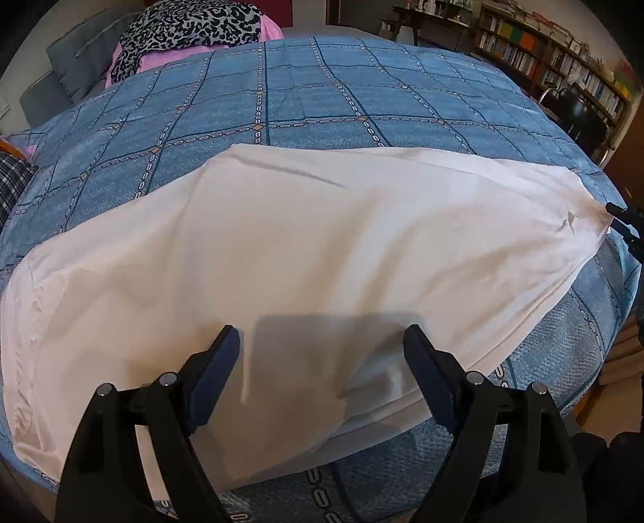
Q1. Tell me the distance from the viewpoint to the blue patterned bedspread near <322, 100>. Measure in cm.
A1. 29.8

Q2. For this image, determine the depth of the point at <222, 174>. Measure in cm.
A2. 16.7

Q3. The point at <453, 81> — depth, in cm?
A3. 41.6

